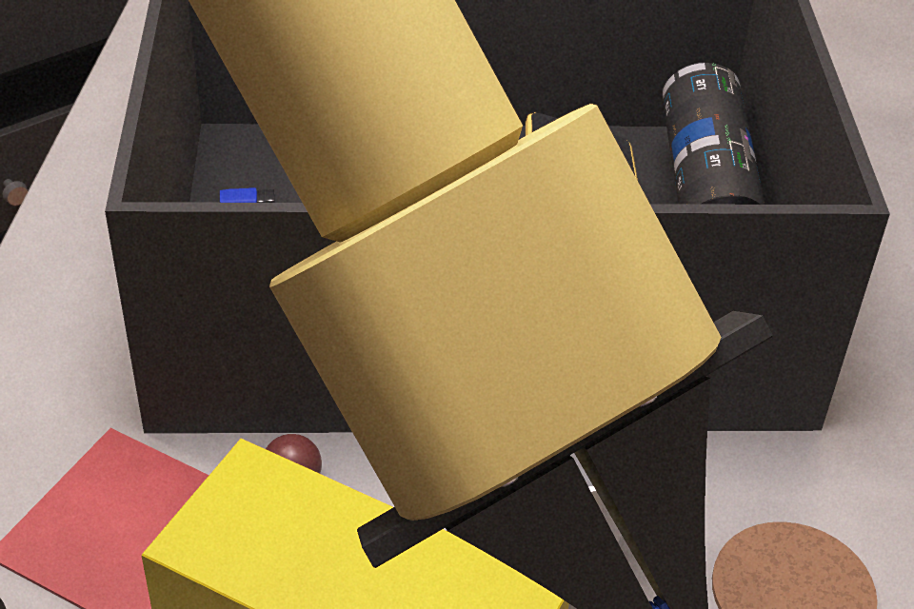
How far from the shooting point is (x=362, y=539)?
1.058 feet

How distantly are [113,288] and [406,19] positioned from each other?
2.207 feet

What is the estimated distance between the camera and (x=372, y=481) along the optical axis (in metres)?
0.832

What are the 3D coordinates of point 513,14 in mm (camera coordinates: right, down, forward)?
(39, -199, 1004)

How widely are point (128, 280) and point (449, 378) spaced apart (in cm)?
49.9

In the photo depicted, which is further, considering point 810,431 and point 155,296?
point 810,431

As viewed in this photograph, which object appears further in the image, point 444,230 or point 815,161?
point 815,161

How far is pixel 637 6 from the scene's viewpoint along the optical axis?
1003mm

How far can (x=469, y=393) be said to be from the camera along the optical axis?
299mm

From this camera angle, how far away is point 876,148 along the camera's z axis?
3.511ft

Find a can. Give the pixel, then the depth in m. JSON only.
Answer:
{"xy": [710, 137], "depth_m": 0.933}

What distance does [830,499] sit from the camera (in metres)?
0.834

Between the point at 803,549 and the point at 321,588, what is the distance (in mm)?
285

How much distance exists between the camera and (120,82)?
1.097m

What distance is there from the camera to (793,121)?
90.5 cm

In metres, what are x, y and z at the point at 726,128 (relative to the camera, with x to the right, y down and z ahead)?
(0.173, -0.113, 0.938)

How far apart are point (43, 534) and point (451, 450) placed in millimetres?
551
